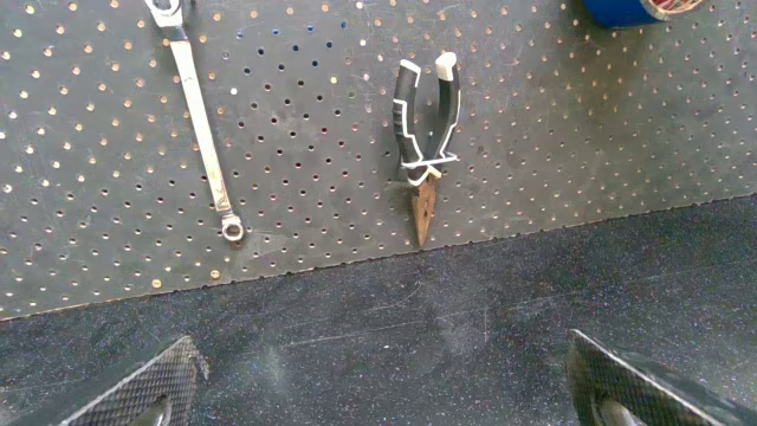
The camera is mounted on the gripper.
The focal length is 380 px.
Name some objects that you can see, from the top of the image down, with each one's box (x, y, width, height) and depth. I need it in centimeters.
silver metal wrench: [144, 0, 101, 241], 26.7 cm
black and white pliers: [393, 52, 68, 194], 30.8 cm

